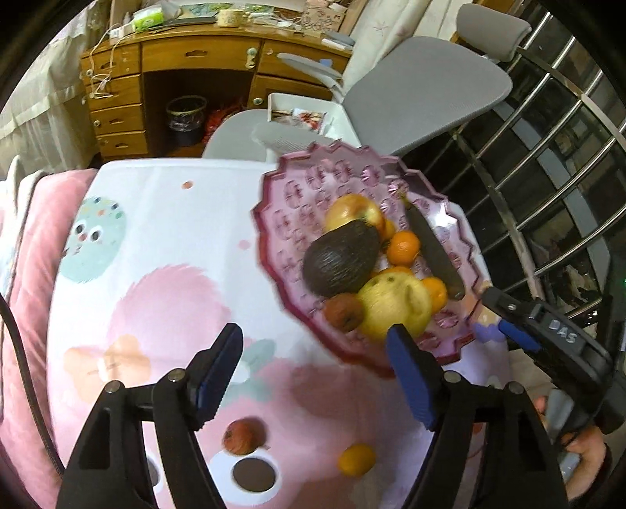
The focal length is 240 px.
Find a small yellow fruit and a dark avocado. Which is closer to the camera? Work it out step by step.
Small yellow fruit: pixel (357, 460), depth ≈ 16.3 cm
Dark avocado: pixel (337, 264), depth ≈ 18.8 cm
Comparison: 16.3 < 18.8
Answer: small yellow fruit
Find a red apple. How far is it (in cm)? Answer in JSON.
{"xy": [351, 207], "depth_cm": 24.0}
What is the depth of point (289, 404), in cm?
19.6
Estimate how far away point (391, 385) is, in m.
0.232
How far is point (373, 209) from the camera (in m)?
0.246
